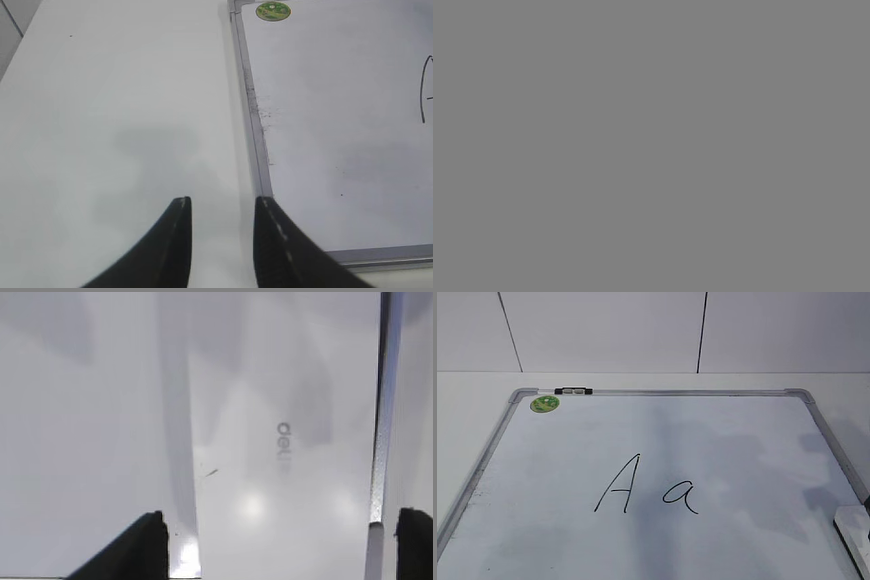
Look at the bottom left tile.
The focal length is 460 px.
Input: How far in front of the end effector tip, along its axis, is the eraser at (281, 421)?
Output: 1.6 inches
